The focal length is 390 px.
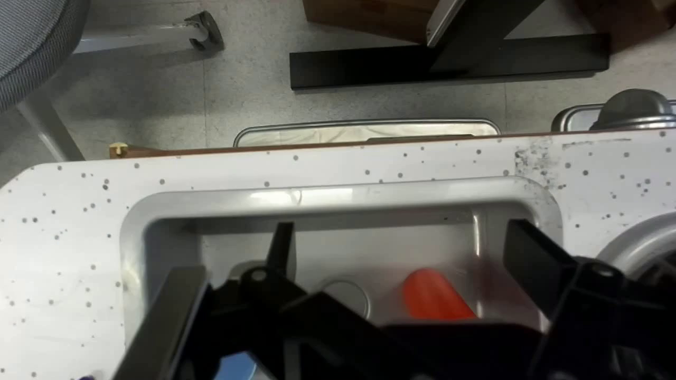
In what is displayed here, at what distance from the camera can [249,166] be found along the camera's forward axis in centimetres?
22.8

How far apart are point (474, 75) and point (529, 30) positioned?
0.146 meters

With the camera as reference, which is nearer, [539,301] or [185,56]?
[539,301]

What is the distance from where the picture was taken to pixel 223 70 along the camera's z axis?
816 millimetres

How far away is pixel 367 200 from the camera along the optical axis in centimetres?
22.5

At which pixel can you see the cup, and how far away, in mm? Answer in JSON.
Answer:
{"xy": [236, 366], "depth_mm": 242}

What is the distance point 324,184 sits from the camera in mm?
227

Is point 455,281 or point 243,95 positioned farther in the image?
point 243,95

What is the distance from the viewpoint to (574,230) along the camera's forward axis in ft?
0.712

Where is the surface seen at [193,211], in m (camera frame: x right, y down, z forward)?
(-0.086, 0.012, 0.229)

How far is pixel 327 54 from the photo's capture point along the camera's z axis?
2.541 feet

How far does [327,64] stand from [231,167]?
598 mm

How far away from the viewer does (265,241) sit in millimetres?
295

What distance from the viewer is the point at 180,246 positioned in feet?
0.885

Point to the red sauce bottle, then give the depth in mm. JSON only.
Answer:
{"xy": [436, 296], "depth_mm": 269}

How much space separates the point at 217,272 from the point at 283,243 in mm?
183

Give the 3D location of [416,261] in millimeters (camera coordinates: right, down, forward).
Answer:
(58, 53, 290)

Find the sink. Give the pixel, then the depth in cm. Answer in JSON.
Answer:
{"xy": [369, 195], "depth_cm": 22.4}

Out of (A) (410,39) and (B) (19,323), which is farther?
(A) (410,39)

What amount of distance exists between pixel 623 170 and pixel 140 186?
278mm
